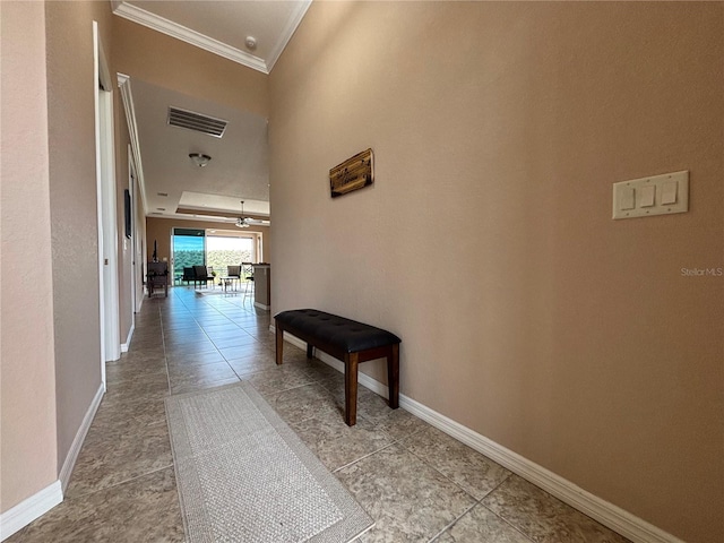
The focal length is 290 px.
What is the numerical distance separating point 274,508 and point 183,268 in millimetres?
11915

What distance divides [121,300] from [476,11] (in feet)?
11.7

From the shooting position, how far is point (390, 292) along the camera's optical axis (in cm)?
183

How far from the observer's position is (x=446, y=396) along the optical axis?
1506 mm

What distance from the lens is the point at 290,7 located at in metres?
2.64

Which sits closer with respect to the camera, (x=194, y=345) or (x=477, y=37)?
(x=477, y=37)

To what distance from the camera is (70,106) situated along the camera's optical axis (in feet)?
4.32

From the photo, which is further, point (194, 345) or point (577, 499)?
point (194, 345)

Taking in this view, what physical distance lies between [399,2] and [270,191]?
234cm

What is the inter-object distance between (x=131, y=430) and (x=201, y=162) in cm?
470

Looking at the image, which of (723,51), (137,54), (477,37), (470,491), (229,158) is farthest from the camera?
(229,158)

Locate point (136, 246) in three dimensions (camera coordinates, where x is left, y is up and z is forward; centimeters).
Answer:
(398, 45, 515)

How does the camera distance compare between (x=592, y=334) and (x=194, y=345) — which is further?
(x=194, y=345)

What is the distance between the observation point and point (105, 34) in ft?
7.60

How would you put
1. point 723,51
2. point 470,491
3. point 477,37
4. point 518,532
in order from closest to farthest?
point 723,51 < point 518,532 < point 470,491 < point 477,37

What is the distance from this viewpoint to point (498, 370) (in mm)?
1273

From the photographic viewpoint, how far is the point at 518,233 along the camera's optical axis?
1179 mm

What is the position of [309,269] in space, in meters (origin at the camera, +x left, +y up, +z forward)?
(0.49, 0.02, 2.74)

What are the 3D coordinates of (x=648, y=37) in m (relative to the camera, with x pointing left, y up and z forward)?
(-0.85, 0.69, 0.86)

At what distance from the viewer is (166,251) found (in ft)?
37.0

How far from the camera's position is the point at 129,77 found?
110 inches

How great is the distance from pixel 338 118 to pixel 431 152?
1.07 metres

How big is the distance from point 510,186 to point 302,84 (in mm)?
2420
